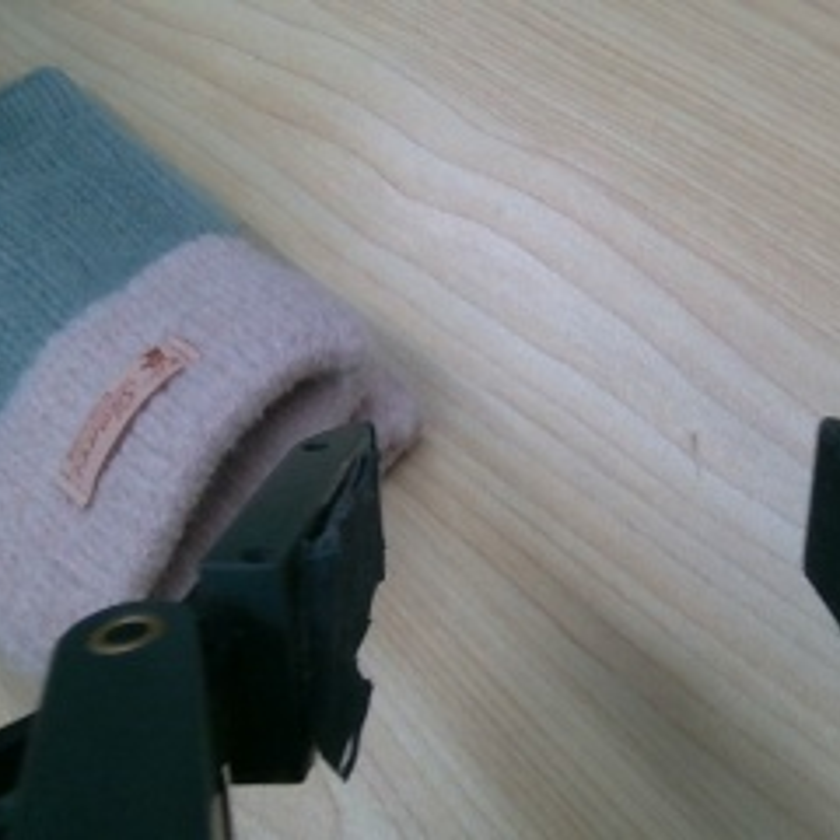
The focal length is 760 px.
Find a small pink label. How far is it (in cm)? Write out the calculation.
Position in the image: (162, 358)
Opposite edges: (67, 487), (175, 341)
Apparent span = √((175 − 67)² + (487 − 341)²) = 182 px
Actual span ≈ 3.1 cm
Distance from the camera = focal length × actual span / apparent span = 760 × 3.1 / 182 = 12.9 cm
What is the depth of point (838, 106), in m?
0.20
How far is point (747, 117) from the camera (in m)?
0.20
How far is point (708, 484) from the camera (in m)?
0.16
